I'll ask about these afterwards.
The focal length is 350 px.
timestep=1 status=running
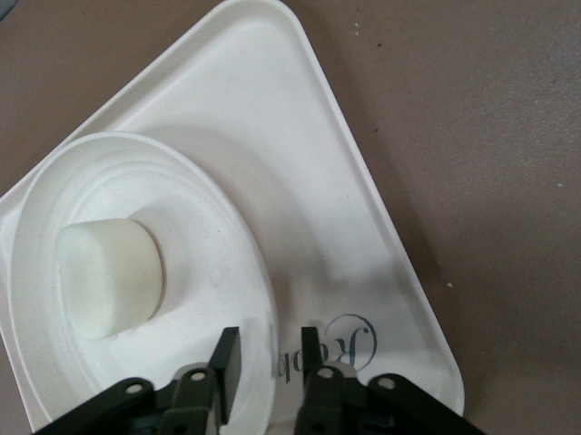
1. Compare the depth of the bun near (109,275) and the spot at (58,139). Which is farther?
the spot at (58,139)
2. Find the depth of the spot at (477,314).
14.2 cm
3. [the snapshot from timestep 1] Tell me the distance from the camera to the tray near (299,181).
16.6 cm
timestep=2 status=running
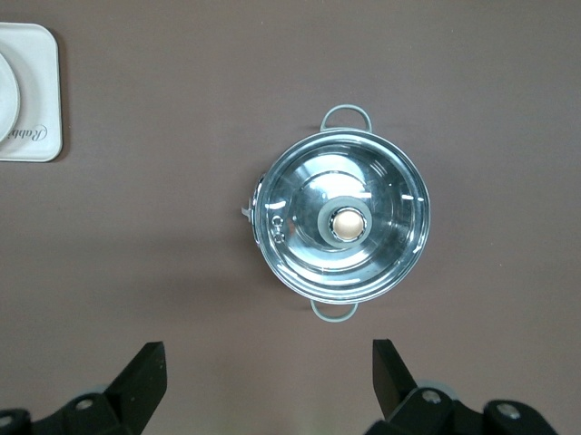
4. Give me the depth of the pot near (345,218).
42.6 cm
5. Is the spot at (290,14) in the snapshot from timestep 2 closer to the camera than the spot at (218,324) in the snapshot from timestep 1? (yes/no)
no
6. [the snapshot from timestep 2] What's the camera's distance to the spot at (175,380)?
64.5 cm
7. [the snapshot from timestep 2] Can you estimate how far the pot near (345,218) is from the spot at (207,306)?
33.7 cm
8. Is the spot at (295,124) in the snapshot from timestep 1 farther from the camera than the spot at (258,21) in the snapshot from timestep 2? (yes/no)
no
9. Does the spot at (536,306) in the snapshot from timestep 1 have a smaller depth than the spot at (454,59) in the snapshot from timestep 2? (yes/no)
yes
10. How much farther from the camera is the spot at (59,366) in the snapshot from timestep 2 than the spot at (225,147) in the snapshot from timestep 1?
46.0 cm
